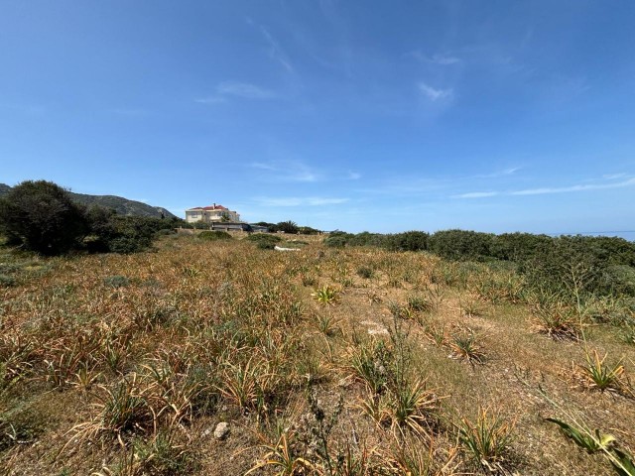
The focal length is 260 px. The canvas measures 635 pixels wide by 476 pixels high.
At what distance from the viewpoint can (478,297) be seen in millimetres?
8367

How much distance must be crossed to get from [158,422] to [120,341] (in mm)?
2475

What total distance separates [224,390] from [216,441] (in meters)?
0.80

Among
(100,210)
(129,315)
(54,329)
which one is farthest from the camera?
(100,210)

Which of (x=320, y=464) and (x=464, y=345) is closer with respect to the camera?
(x=320, y=464)

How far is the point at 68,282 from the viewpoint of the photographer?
8906 mm

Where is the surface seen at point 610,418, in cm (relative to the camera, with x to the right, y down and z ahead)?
(382, 236, 336)

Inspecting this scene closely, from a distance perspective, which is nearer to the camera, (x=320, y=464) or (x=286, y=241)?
(x=320, y=464)

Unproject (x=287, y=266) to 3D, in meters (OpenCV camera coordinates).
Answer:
(-1.52, 1.42, 13.01)

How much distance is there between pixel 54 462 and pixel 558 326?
347 inches

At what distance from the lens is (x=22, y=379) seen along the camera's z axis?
153 inches

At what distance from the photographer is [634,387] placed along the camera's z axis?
390 cm

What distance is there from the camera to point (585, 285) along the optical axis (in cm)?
725

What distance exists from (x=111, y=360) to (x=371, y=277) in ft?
30.6

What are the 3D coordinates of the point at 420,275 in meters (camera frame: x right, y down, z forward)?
(4.25, 1.54, 10.68)

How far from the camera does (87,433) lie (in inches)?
118

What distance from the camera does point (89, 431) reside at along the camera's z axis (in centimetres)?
297

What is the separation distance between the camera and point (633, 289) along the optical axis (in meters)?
7.21

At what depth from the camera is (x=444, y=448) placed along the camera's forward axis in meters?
2.92

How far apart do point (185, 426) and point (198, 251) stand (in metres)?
16.4

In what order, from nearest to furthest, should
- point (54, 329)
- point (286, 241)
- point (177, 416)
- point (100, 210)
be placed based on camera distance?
point (177, 416), point (54, 329), point (100, 210), point (286, 241)

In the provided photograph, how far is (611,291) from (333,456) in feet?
29.4
